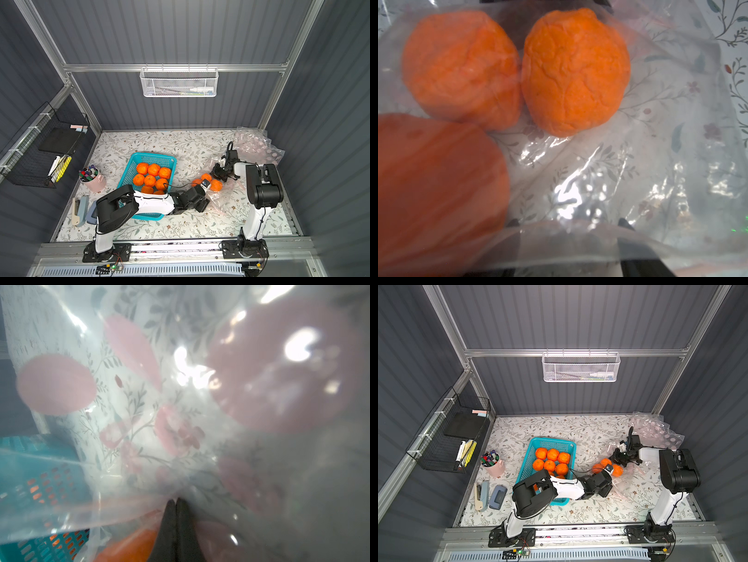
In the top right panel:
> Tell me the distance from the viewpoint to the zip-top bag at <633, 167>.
12.5 centimeters
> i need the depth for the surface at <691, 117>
14.4 centimeters
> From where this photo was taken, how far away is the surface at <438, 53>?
8.6 centimeters
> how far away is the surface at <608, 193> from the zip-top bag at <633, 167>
3.0 centimeters
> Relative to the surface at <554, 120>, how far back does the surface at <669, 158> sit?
3.9 centimeters
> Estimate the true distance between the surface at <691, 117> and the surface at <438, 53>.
20.0 centimeters
